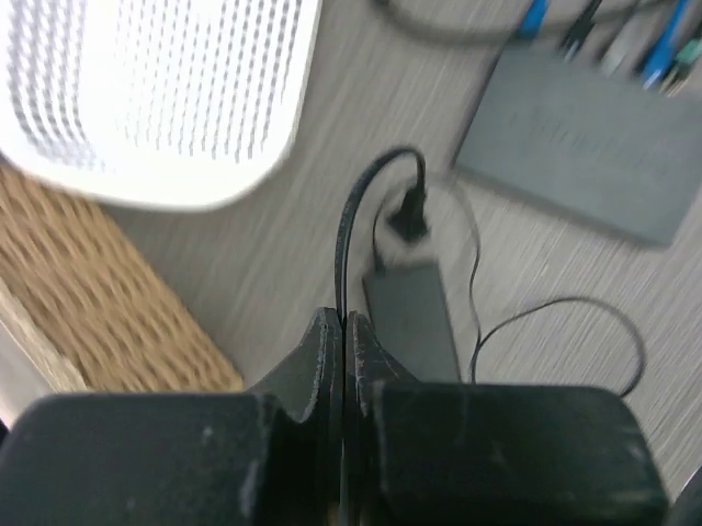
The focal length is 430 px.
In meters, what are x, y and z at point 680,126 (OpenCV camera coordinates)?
(0.221, -0.093, 0.286)

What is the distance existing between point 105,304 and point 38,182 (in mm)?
127

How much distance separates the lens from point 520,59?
300mm

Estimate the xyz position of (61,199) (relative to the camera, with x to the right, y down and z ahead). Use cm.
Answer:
(-24.3, -5.5, 35.6)

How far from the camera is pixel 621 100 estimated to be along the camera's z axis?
0.29m

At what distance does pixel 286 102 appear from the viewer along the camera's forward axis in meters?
0.27

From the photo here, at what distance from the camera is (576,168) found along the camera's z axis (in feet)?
0.98

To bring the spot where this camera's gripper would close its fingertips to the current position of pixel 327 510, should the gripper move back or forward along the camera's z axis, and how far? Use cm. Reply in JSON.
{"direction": "back", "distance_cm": 7.3}

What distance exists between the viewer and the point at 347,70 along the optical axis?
0.34 metres

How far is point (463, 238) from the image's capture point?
0.34 m

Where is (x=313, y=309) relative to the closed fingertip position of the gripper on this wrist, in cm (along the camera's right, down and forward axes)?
(-2.9, 1.9, 21.4)

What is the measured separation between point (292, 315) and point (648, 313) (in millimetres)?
278

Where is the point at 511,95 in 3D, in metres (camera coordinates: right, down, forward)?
(0.113, -0.120, 0.303)

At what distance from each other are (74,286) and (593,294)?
0.38 m

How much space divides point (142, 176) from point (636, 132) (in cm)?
35.0

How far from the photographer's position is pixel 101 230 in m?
0.37

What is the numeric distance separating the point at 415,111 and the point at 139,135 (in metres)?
0.24

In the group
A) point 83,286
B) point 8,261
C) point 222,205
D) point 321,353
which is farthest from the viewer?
point 222,205

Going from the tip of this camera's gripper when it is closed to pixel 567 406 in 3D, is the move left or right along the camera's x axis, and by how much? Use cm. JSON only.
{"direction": "right", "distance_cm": 2.0}

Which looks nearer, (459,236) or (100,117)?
(459,236)

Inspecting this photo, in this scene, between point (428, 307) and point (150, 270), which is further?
point (150, 270)

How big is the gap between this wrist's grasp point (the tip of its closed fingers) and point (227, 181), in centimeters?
16.5

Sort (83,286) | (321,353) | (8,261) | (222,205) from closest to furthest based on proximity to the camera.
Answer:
(321,353), (8,261), (83,286), (222,205)

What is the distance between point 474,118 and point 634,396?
24.4 centimetres

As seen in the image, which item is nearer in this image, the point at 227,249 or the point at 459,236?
the point at 459,236

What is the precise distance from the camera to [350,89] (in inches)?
13.60

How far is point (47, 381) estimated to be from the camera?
0.758 ft
